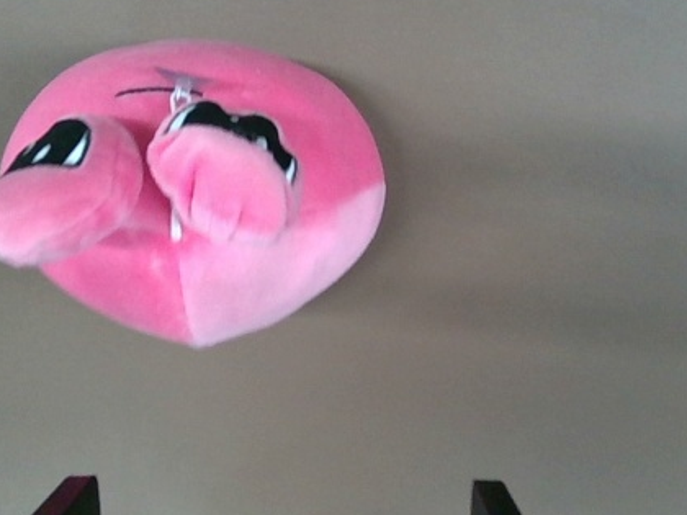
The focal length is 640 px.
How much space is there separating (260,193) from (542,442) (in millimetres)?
341

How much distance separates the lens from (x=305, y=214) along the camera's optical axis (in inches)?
10.80

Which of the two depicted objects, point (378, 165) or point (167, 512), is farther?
point (167, 512)

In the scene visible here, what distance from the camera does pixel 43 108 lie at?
0.896ft

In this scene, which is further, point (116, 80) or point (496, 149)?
point (496, 149)

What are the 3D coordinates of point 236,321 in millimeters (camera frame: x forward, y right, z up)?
(292, -50, -30)

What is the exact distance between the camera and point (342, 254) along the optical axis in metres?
0.31

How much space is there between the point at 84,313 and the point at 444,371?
0.817 feet

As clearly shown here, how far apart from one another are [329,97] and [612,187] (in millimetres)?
190

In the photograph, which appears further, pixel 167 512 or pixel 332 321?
pixel 167 512

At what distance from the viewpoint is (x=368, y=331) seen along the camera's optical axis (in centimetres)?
42.7

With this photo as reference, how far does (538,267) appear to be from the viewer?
406mm

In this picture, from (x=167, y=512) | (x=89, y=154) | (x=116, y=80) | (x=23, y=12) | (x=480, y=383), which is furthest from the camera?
(x=167, y=512)

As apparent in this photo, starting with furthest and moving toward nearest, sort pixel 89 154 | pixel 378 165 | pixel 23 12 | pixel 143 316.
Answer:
pixel 23 12
pixel 378 165
pixel 143 316
pixel 89 154

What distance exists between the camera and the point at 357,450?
46.5cm

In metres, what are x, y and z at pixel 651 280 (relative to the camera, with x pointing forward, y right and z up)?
(0.408, 0.198, -0.015)

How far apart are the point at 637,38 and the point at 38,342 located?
0.42 meters

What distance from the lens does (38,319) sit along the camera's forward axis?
0.43 m

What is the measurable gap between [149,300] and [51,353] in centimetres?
21.0

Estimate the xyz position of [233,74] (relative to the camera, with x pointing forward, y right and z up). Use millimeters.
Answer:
(265, -46, 77)

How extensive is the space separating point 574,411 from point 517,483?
0.07m

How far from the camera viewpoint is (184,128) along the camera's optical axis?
211mm

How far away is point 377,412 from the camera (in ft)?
1.48
